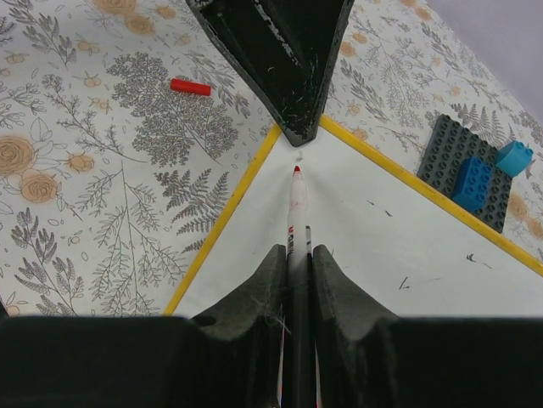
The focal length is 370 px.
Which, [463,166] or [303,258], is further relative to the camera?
[463,166]

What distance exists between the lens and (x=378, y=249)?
210mm

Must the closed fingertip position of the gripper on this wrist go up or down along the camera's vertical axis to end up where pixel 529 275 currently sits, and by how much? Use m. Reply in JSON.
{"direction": "down", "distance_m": 0.020}

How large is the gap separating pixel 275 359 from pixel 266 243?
0.14 metres

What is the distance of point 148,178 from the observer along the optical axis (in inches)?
14.06

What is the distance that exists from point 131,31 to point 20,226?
0.24m

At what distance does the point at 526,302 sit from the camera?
0.641 feet

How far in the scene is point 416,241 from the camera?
20.4cm

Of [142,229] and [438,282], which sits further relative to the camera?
[142,229]

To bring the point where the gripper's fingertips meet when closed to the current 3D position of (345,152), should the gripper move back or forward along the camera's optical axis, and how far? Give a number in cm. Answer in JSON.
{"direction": "forward", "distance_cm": 4.0}

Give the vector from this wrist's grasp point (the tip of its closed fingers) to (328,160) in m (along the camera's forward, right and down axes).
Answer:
(0.045, 0.019, -0.043)

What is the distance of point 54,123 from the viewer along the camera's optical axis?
35.7 cm

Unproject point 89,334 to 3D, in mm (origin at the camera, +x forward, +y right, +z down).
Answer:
(34, -16, 12)

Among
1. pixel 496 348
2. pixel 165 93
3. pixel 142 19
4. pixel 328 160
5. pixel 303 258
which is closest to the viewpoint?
pixel 496 348

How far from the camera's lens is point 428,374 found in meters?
0.03

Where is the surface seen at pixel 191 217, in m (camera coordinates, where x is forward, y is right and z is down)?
(0.352, -0.074, 0.012)

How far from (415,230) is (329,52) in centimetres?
10.7

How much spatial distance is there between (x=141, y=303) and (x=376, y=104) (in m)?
0.37

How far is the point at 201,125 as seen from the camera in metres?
0.40

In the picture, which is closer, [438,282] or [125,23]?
[438,282]

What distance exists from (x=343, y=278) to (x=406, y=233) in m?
0.11

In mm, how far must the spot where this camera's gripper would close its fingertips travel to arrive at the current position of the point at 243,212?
83

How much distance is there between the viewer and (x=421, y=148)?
46.6 cm

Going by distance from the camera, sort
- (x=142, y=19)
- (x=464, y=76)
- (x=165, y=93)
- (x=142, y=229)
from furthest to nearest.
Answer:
1. (x=464, y=76)
2. (x=142, y=19)
3. (x=165, y=93)
4. (x=142, y=229)

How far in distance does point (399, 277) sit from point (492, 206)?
310mm

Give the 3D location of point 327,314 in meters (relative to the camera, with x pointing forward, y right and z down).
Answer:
(0.079, 0.012, 0.024)

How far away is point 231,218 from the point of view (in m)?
0.23
